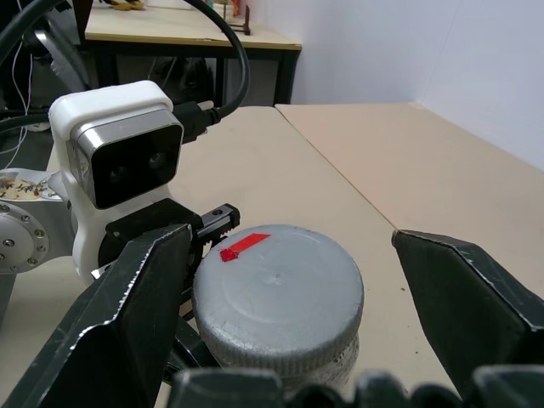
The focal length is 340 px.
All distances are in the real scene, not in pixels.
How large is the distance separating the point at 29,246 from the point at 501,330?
24.6 cm

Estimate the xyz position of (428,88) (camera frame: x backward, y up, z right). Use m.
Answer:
(-0.767, 0.264, 0.374)

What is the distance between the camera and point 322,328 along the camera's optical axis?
3.15 inches

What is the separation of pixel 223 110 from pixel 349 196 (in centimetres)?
30.3

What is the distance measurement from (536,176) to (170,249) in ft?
2.293

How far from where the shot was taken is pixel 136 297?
0.063 m

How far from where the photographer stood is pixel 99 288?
6.3 centimetres

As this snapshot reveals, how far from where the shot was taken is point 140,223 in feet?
0.528

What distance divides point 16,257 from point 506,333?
0.837 ft

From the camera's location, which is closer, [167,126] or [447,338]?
[447,338]

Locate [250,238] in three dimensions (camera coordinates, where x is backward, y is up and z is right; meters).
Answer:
(-0.106, -0.011, -0.005)

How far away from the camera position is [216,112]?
0.182 meters

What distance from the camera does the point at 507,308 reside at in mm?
61

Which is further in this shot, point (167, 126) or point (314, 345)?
point (167, 126)

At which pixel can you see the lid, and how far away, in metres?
(281, 298), 0.087 metres

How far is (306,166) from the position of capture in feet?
1.687

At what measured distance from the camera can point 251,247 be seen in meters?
0.103

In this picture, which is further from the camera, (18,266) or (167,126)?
(18,266)
